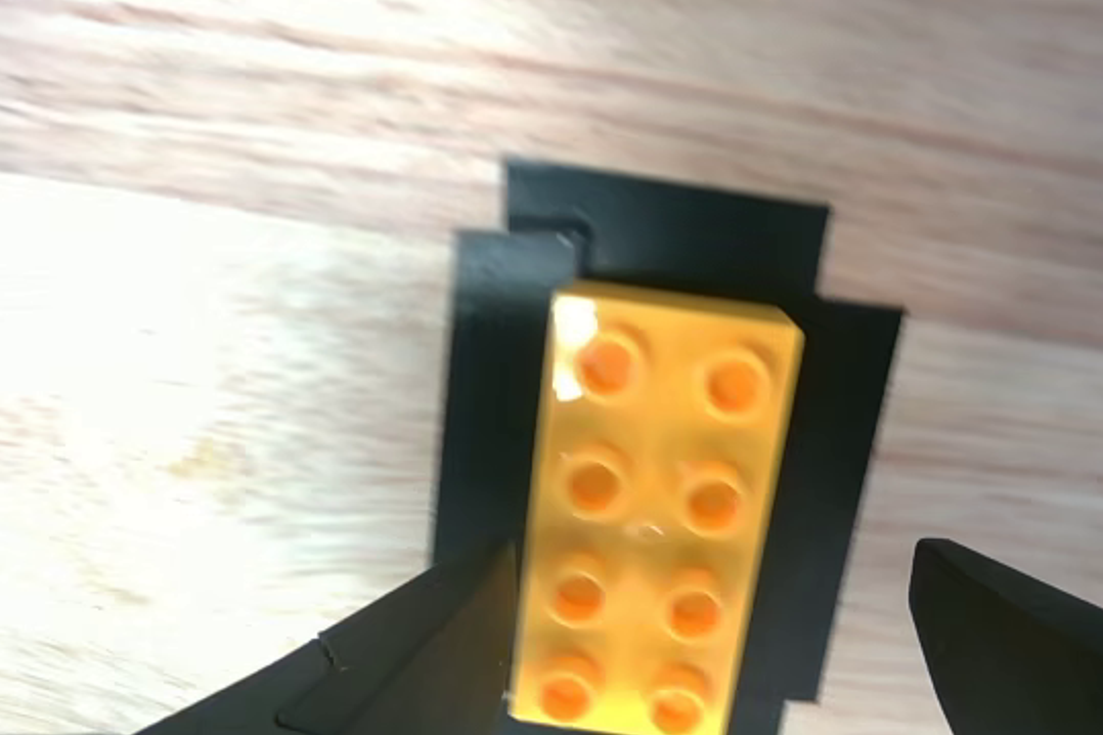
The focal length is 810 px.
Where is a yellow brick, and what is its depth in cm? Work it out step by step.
Pixel: (668, 387)
Edge pixels: (531, 498), (764, 530)
Apparent size = sqrt((764 - 531)^2 + (530 - 498)^2) = 235 px
Actual size ≈ 3.3 cm
Depth = focal length * actual size / apparent size = 810 * 3.3 / 235 = 11.4 cm
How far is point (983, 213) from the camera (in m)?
0.124
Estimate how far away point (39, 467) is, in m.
0.138
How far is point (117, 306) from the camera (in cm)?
13.0
